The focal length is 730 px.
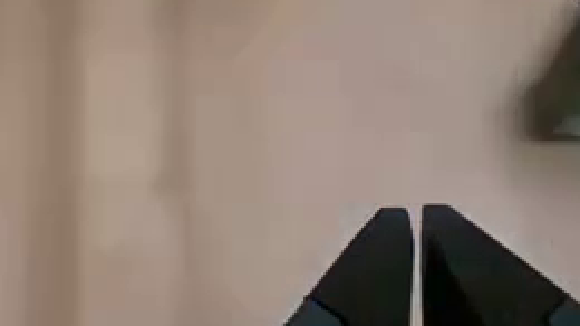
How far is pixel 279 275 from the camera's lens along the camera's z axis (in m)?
0.309

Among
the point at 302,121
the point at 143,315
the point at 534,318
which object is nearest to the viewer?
the point at 534,318

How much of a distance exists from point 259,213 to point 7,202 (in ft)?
0.363

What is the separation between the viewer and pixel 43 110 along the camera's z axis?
0.339 meters

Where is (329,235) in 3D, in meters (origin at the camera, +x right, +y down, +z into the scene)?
(0.017, 0.031, 0.313)

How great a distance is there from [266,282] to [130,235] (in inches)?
2.45

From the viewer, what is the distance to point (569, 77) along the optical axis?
0.263 meters

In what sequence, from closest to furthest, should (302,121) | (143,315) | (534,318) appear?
1. (534,318)
2. (143,315)
3. (302,121)

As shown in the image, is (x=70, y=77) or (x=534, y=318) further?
(x=70, y=77)

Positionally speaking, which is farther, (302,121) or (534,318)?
(302,121)

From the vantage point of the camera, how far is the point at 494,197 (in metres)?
0.313

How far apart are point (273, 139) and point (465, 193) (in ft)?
0.290

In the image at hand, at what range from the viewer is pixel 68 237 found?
0.320 m

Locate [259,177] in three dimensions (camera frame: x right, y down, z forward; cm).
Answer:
(-1.3, 0.6, 32.3)

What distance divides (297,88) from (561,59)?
120 millimetres

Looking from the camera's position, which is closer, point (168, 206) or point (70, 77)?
point (168, 206)

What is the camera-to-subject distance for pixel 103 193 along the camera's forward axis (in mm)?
325

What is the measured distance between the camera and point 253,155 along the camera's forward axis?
0.326 m

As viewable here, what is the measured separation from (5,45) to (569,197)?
0.271m

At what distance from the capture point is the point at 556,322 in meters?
0.067

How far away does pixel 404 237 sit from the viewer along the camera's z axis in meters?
0.092

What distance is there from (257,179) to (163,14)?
0.316 feet

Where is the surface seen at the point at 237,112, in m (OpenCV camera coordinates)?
(-0.023, -0.023, 0.333)
